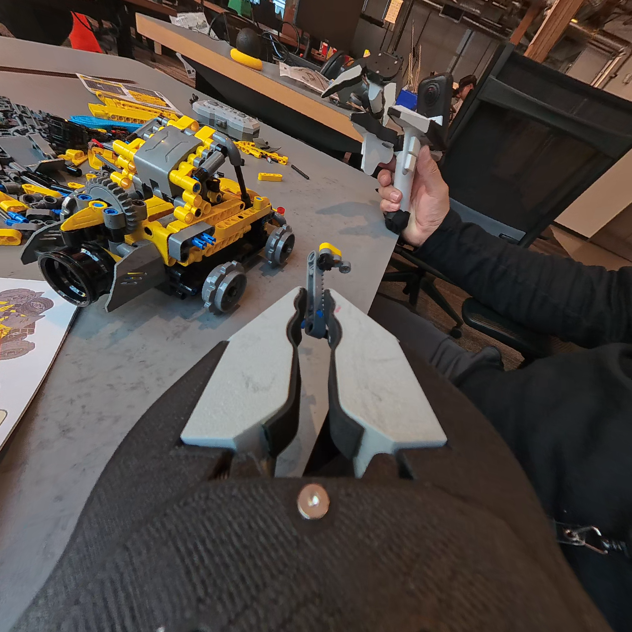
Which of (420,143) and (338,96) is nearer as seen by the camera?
(420,143)

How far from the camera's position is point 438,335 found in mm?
408

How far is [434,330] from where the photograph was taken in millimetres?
419

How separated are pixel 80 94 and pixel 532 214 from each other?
1.229 meters

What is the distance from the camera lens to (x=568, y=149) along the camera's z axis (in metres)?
0.772

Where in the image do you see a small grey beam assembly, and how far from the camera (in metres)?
(316,290), 0.144 metres

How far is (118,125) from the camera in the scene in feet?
1.112

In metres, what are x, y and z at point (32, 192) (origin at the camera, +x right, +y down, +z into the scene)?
(-0.223, -0.098, 0.209)

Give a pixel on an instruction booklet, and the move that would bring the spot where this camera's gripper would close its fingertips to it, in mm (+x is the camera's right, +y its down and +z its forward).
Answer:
(24, 342), offset (-152, 29, -14)

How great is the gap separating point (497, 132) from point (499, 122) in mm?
26

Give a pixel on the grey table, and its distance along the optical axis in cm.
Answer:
(171,359), 15.9 cm

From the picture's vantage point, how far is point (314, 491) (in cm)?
5.2

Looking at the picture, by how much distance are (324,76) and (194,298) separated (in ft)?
2.741

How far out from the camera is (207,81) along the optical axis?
2.116ft

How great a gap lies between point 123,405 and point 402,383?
137 millimetres

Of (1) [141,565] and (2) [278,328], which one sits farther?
(2) [278,328]

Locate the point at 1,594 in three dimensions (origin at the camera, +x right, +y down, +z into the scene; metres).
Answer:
(-0.102, 0.090, 0.086)

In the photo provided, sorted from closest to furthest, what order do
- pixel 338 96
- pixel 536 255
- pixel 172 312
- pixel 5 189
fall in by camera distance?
pixel 172 312 < pixel 5 189 < pixel 536 255 < pixel 338 96

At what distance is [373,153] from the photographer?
0.353 meters

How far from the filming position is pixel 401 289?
158.3 cm

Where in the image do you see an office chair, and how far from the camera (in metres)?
[513, 205], 0.939 metres
